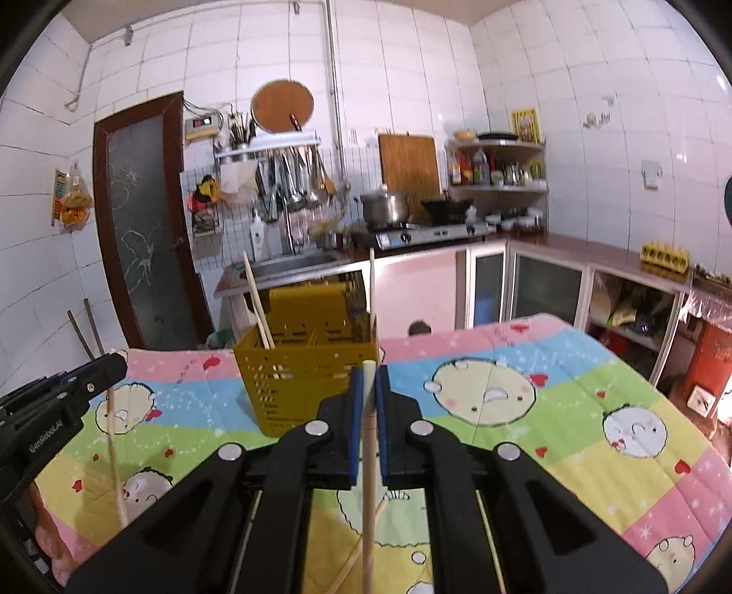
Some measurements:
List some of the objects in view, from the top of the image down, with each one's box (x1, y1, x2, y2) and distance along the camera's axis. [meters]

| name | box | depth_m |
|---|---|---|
| round wooden cutting board | [251, 80, 314, 133] | 1.283 |
| rectangular wooden cutting board | [378, 134, 440, 223] | 1.718 |
| metal ladle | [310, 147, 331, 207] | 1.494 |
| metal ladle | [300, 147, 326, 210] | 1.495 |
| condiment bottle | [472, 148, 490, 184] | 1.749 |
| condiment bottle | [448, 151, 462, 185] | 1.827 |
| condiment bottle | [488, 151, 503, 185] | 1.727 |
| metal ladle | [282, 153, 306, 212] | 1.427 |
| condiment bottle | [460, 154, 474, 185] | 1.810 |
| silver cooking pot | [361, 185, 409, 228] | 1.352 |
| black wok | [421, 198, 474, 225] | 1.509 |
| gas stove | [352, 222, 496, 251] | 1.311 |
| metal sink | [239, 252, 348, 281] | 1.293 |

